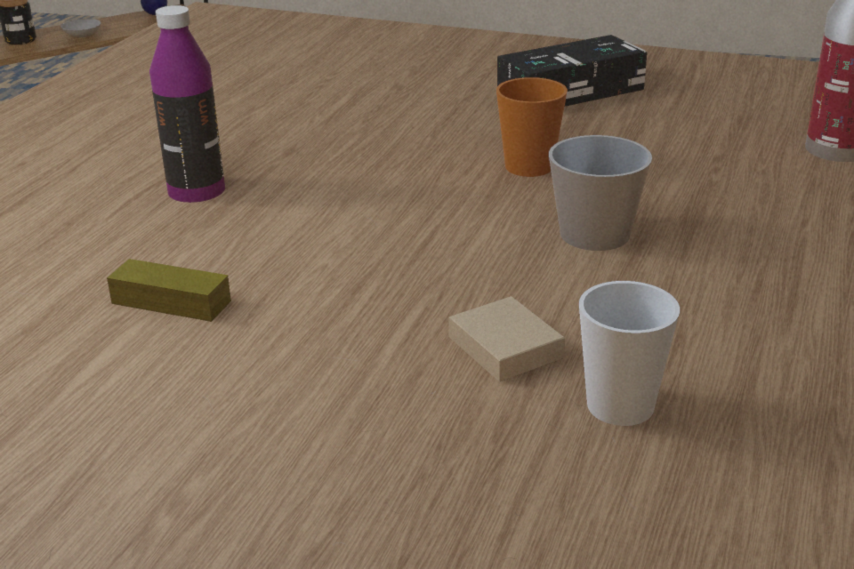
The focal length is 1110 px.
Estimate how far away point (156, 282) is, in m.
0.919
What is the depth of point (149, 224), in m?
1.067
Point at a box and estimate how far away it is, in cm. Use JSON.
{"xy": [581, 68], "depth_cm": 129.5}
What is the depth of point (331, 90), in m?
1.372
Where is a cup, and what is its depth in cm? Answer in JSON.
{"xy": [598, 198], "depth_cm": 96.8}
